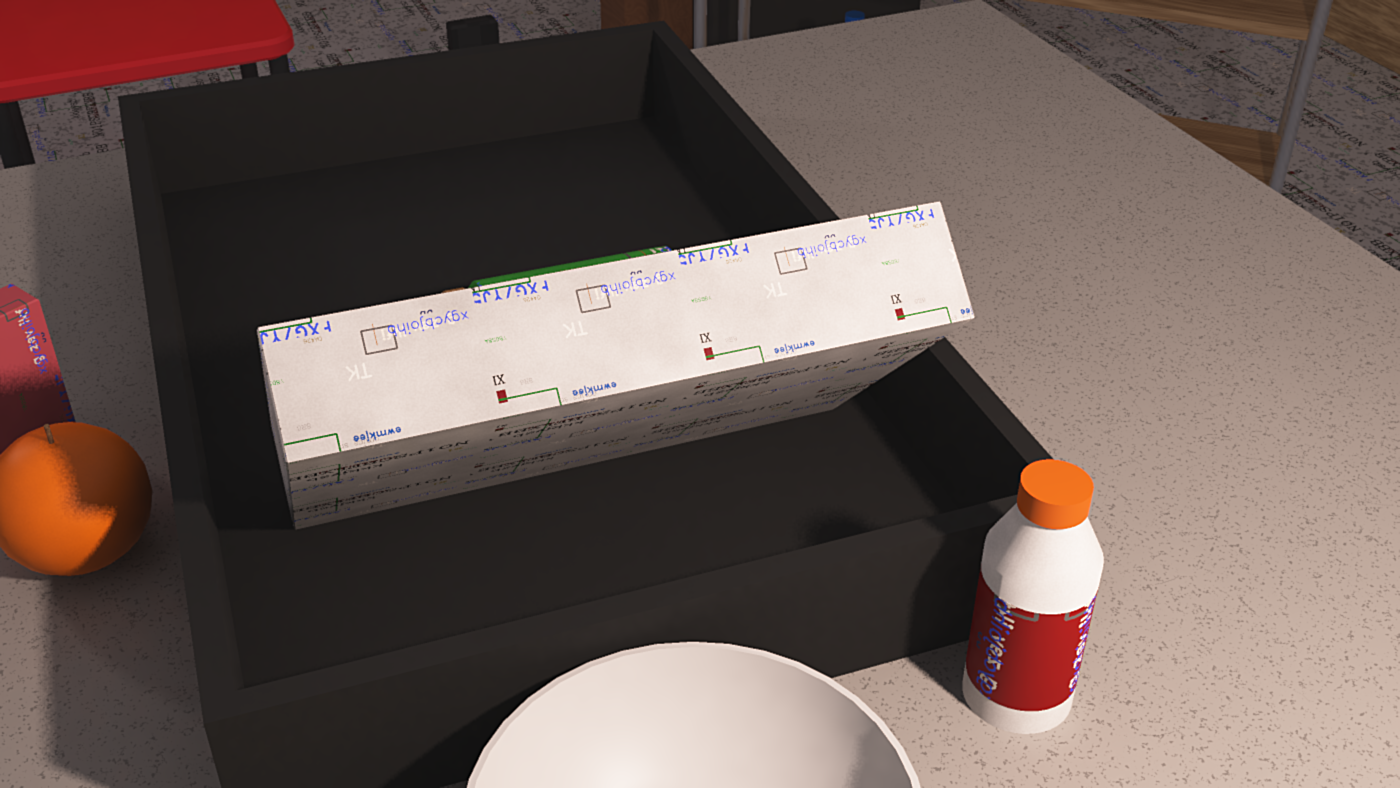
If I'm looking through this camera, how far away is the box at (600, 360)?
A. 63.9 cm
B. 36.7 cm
A. 63.9 cm
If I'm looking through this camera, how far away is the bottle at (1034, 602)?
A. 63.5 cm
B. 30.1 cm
A. 63.5 cm
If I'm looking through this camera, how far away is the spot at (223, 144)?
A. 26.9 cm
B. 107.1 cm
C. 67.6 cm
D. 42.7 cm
B. 107.1 cm
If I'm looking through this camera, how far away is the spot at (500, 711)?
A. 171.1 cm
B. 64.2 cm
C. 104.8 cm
B. 64.2 cm
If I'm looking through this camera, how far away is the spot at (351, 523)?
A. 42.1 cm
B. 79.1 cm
B. 79.1 cm
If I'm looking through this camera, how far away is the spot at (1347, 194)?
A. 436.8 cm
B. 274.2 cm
B. 274.2 cm
